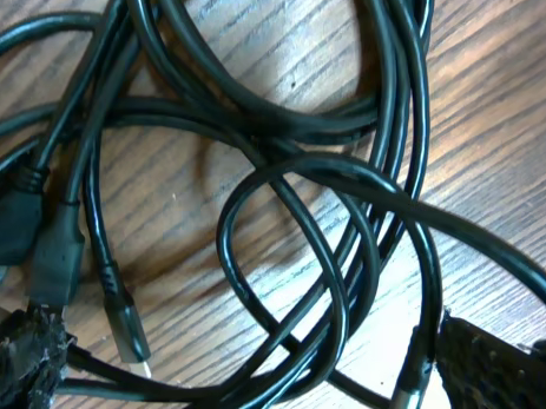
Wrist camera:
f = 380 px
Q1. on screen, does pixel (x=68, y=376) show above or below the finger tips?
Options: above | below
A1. below

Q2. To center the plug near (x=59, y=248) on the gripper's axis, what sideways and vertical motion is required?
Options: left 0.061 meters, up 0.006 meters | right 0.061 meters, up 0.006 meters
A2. left 0.061 meters, up 0.006 meters

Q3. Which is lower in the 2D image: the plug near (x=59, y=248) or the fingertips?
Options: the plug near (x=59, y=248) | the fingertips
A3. the fingertips

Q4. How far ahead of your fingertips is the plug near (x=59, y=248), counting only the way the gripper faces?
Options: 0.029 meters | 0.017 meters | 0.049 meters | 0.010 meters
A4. 0.029 meters

